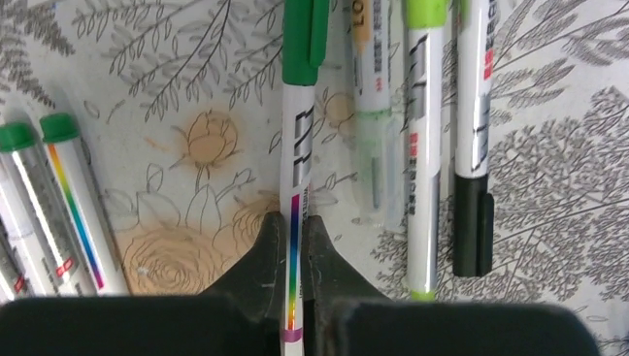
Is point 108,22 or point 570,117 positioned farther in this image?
point 570,117

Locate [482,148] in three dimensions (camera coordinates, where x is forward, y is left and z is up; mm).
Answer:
(141, -56, 10)

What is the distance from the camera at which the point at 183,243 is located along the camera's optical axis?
0.154 m

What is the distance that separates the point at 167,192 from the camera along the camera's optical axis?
0.146 metres

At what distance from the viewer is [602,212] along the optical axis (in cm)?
15.9

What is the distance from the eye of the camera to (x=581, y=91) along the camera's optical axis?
141 millimetres

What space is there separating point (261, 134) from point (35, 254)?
0.091 metres

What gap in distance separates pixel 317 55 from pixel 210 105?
0.039 meters

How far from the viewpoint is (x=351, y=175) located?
0.480 feet

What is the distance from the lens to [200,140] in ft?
0.456

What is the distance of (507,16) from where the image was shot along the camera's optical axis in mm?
130

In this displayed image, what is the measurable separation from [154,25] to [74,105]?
0.124 feet

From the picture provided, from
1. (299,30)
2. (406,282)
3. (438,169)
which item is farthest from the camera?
(406,282)

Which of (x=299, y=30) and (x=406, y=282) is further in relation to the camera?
(x=406, y=282)

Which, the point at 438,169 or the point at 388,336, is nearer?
the point at 388,336

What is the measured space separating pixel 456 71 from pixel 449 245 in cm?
6.5

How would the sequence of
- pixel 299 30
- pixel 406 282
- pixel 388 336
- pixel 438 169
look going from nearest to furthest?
1. pixel 388 336
2. pixel 299 30
3. pixel 438 169
4. pixel 406 282

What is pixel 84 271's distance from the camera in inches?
6.03

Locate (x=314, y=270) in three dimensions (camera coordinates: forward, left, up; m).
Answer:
(0.092, 0.000, -0.020)

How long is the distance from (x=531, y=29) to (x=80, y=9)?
0.138 meters

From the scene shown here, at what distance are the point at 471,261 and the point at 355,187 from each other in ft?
0.159

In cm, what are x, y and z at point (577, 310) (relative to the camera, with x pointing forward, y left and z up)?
(17.7, -10.9, -5.5)

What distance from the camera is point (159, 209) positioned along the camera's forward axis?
0.148 m
